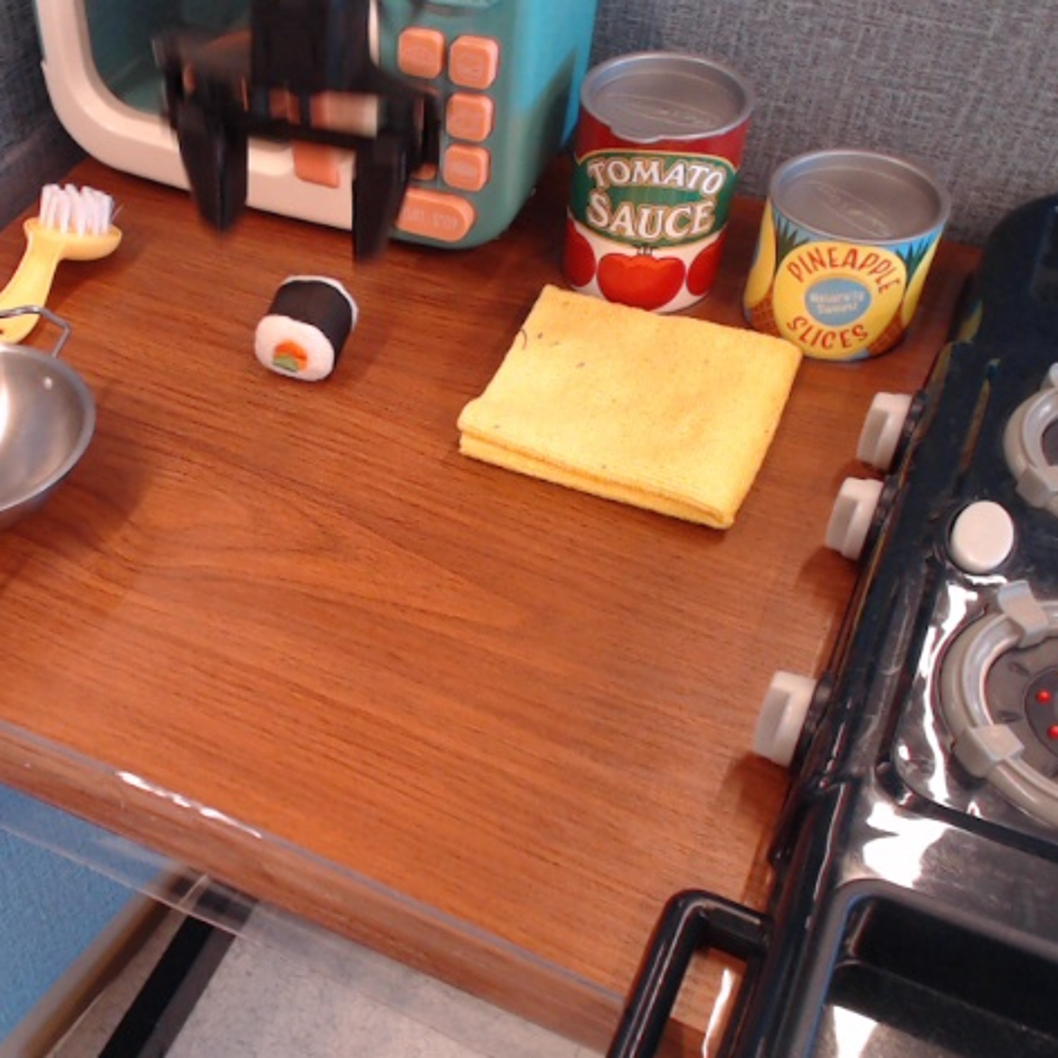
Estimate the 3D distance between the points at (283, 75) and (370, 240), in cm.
6.5
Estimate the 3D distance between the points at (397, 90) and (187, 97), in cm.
7.5
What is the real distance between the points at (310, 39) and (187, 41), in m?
0.053
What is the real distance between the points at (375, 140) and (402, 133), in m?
0.010
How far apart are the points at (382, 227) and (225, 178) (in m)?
0.062
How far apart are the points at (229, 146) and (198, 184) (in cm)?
2.0
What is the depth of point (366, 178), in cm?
46.5
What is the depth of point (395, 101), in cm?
44.9
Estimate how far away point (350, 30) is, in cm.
45.6
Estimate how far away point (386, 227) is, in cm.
47.9
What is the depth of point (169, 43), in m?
0.466
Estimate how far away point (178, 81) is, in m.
0.473
